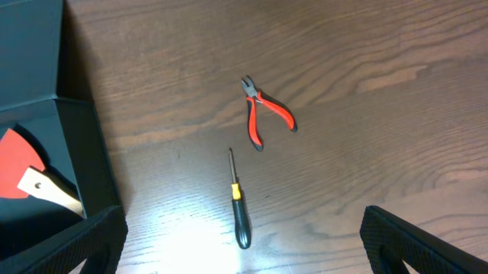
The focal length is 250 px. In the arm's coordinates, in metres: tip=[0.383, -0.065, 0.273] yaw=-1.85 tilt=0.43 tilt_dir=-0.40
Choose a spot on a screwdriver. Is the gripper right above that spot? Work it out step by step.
Screwdriver: at (242, 225)
Spot straight below the gripper: (232, 158)
Offset right in the picture ≈ 0.016 m
Offset up in the picture ≈ -0.099 m
Picture right, in the arm's axes = (cos(yaw), sin(yaw)) = (cos(-1.85), sin(-1.85)) = (-0.276, -0.961)
Picture up, in the arm's axes = (-sin(yaw), cos(yaw)) = (0.961, -0.276)
Move = offset right × picture right + offset up × picture up = 0.016 × (-0.276, -0.961) + (-0.099) × (0.961, -0.276) = (-0.100, 0.012) m
New position = tip + move = (0.383, -0.065) + (-0.100, 0.012) = (0.283, -0.053) m
Length of the move = √((-0.100)² + 0.012²) = 0.101 m
Lined up (within 0.02 m)? 0.101 ≥ 0.02, so no
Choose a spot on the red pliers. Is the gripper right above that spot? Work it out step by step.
Red pliers: at (256, 96)
Spot straight below the gripper: (232, 158)
Offset right in the picture ≈ 0.035 m
Offset up in the picture ≈ 0.093 m
Picture right, in the arm's axes = (cos(yaw), sin(yaw)) = (cos(-1.85), sin(-1.85)) = (-0.276, -0.961)
Picture up, in the arm's axes = (-sin(yaw), cos(yaw)) = (0.961, -0.276)
Move = offset right × picture right + offset up × picture up = 0.035 × (-0.276, -0.961) + 0.093 × (0.961, -0.276) = (0.080, -0.059) m
New position = tip + move = (0.383, -0.065) + (0.080, -0.059) = (0.463, -0.124) m
Length of the move = √(0.080² + (-0.059)²) = 0.099 m
Lined up (within 0.02 m)? 0.099 ≥ 0.02, so no
